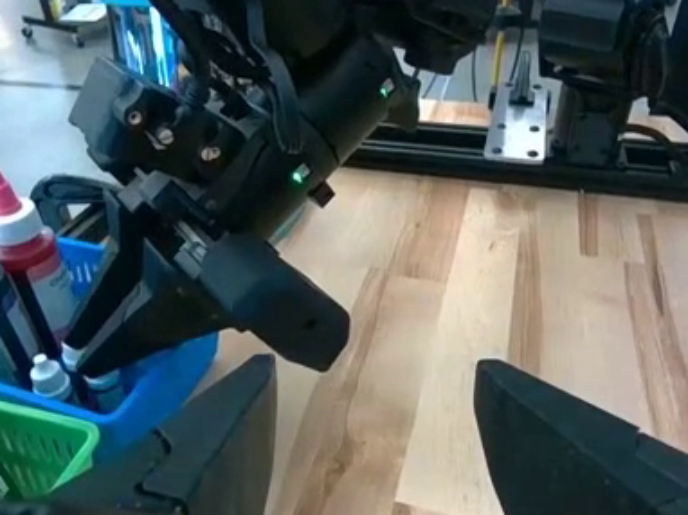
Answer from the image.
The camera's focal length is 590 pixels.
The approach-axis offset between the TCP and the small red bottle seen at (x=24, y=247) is 20.5 centimetres.
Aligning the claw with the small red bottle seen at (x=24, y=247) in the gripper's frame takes 17.4 centimetres left and 3.6 centimetres down.
